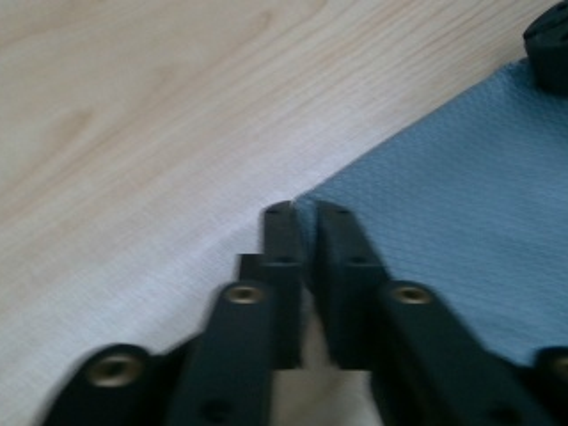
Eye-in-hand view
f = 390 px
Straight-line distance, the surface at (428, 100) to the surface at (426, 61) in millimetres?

20 mm.

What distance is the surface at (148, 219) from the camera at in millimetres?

119 mm.

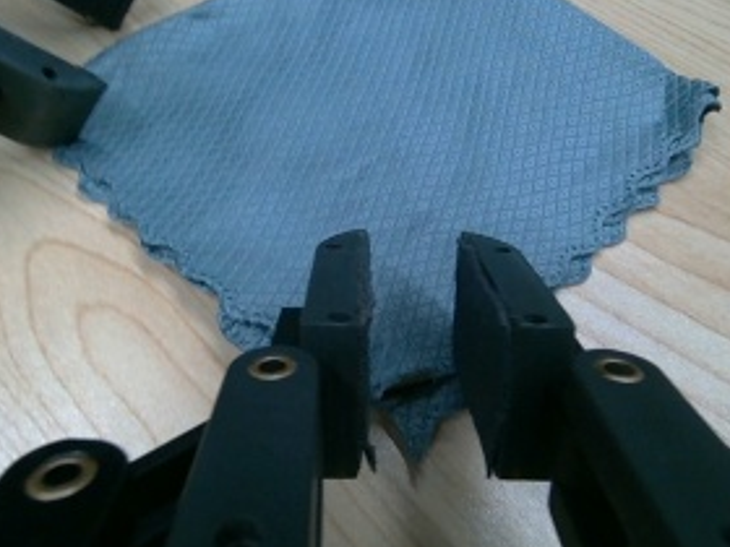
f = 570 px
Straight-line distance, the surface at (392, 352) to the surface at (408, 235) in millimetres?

26 mm.

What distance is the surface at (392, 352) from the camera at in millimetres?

99 mm.

